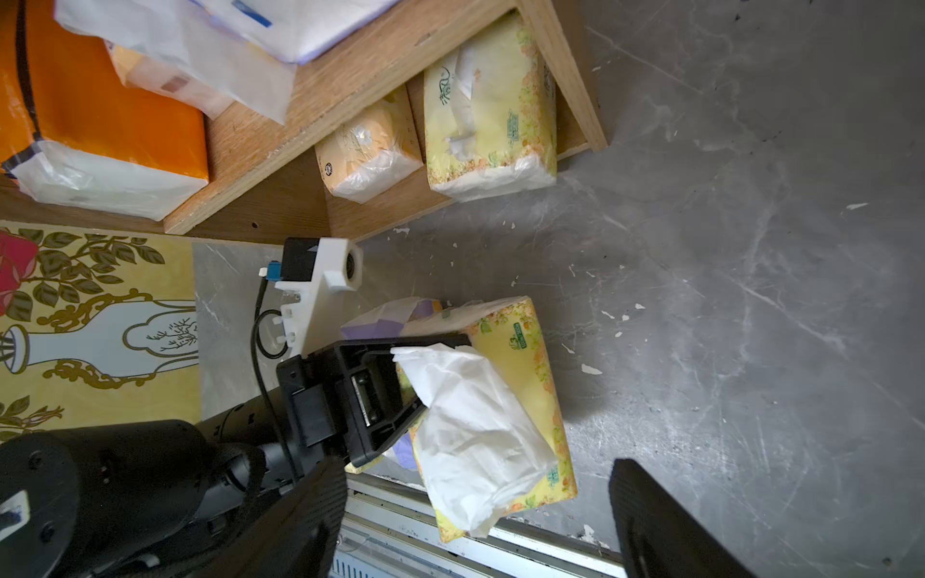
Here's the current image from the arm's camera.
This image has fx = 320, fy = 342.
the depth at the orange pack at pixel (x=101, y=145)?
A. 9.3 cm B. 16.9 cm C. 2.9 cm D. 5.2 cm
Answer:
B.
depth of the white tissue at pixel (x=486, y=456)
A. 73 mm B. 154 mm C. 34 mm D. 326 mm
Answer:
B.
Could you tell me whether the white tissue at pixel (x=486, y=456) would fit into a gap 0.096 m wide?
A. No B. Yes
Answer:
B.
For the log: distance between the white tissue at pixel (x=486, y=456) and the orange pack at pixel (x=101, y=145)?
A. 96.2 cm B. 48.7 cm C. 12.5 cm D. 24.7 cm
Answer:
D.
